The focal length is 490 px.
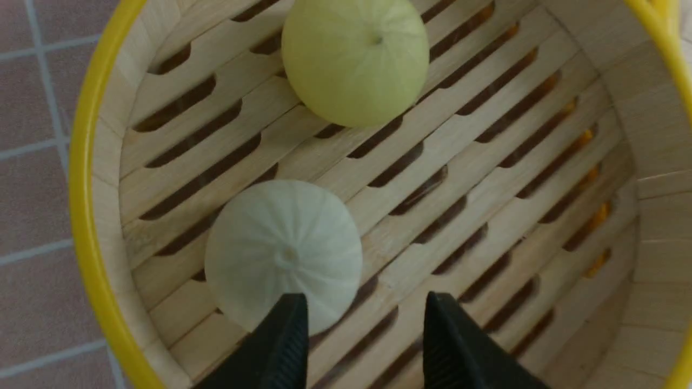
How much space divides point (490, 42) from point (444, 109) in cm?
3.6

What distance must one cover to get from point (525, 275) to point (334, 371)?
0.278ft

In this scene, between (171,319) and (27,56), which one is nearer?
(171,319)

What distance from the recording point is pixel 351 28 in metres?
0.155

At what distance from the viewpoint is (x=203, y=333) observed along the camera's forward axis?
16.6cm

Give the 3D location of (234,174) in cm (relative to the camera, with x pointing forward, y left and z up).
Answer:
(18.2, 4.2, 1.0)

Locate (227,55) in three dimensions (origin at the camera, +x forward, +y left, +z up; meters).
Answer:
(0.190, 0.047, 0.056)

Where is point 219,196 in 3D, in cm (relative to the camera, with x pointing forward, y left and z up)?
(17.8, 4.7, 0.2)

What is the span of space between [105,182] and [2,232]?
65 millimetres

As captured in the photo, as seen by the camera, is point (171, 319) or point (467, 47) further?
point (467, 47)

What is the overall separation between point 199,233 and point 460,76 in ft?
0.403

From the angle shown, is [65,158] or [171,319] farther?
[65,158]

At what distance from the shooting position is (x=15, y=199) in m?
0.190

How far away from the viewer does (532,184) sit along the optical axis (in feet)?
0.679

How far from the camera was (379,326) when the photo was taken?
0.183 meters

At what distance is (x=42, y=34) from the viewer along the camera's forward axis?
8.01 inches

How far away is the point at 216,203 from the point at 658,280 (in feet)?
0.558

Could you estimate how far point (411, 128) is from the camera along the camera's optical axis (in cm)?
19.8

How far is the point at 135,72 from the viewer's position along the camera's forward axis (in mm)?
171

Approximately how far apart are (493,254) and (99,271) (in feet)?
0.459

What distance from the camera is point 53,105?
0.653 feet
